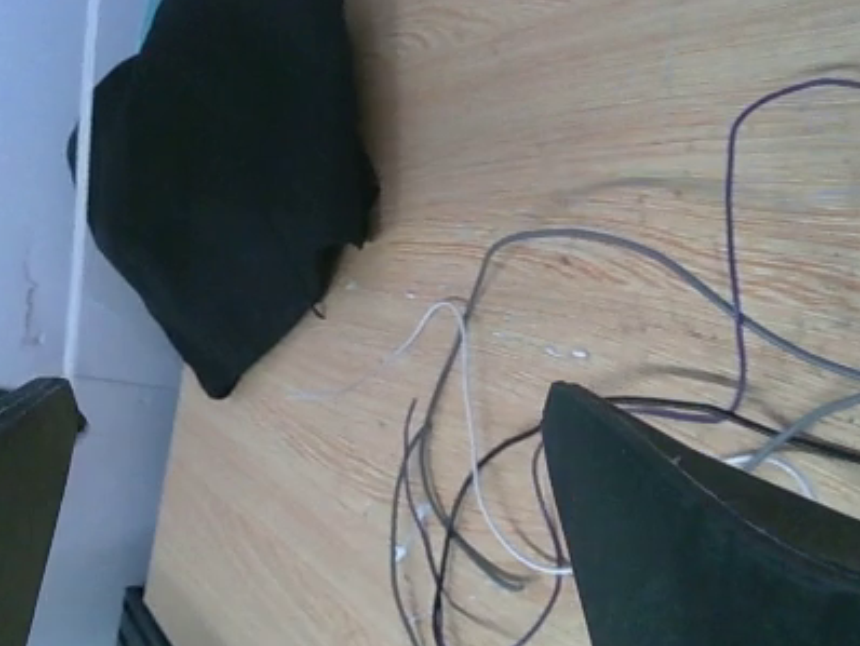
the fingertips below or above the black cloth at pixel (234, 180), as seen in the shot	below
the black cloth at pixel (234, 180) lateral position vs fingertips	6.6 centimetres to the left
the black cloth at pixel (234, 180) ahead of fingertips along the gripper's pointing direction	33.2 centimetres
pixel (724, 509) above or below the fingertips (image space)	below
